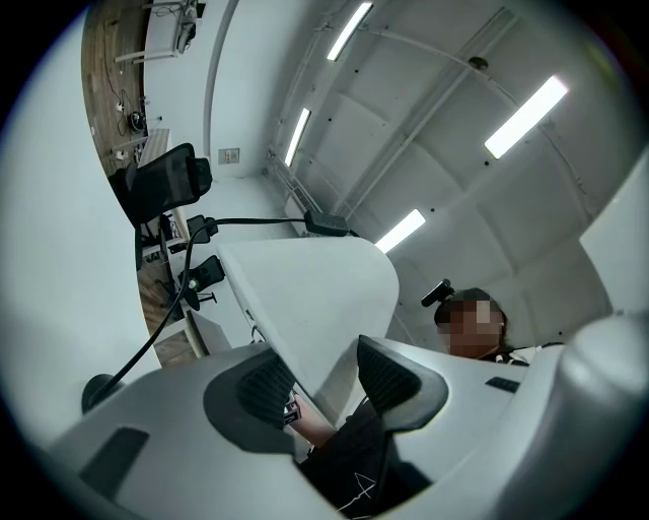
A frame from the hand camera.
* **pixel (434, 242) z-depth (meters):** 2.1
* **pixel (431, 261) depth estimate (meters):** 2.3
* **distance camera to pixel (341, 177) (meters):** 2.8
